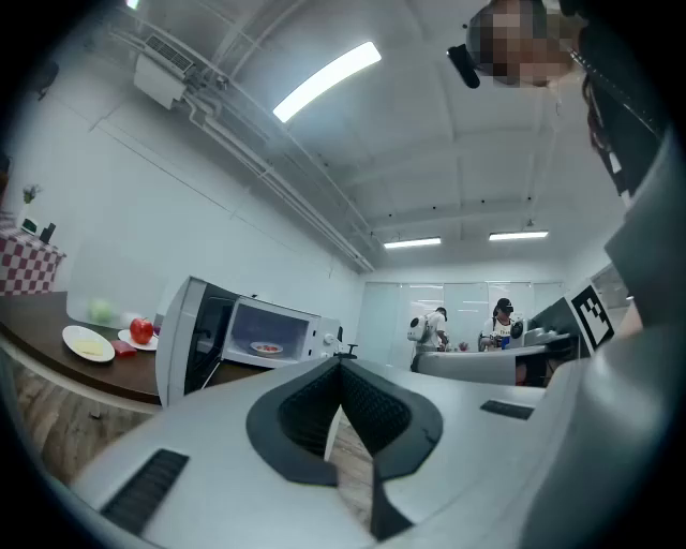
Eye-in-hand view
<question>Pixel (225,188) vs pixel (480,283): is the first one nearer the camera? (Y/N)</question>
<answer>Y</answer>
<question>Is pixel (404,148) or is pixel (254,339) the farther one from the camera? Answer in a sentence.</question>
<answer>Comparing how far pixel (404,148) and pixel (254,339) are from the camera, the farther is pixel (404,148).</answer>
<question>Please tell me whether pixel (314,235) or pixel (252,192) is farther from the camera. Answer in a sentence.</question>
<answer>Of pixel (314,235) and pixel (252,192), the camera is farther from pixel (314,235).</answer>
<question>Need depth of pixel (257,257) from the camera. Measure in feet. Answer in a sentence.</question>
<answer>The image puts pixel (257,257) at a depth of 7.7 ft.</answer>
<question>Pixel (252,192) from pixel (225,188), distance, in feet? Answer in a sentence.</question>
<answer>Between pixel (252,192) and pixel (225,188), the distance is 1.4 ft.</answer>
